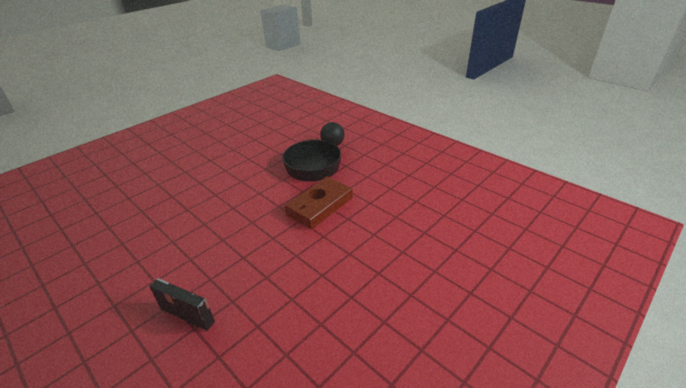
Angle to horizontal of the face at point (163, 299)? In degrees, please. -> about 90 degrees
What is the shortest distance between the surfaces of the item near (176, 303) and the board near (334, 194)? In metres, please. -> about 0.157 m
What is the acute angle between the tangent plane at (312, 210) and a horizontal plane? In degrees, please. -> about 0 degrees
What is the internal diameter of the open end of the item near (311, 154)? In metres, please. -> about 0.084 m
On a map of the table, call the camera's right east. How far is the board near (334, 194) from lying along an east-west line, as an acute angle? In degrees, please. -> about 50 degrees
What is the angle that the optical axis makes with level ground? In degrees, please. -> about 37 degrees
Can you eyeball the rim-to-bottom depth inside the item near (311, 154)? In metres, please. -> about 0.018 m
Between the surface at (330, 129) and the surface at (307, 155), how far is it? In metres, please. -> about 0.055 m
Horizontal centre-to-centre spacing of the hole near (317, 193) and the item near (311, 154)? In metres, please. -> about 0.093 m
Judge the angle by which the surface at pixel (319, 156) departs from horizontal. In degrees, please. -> about 0 degrees
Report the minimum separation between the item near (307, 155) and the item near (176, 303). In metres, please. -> about 0.238 m
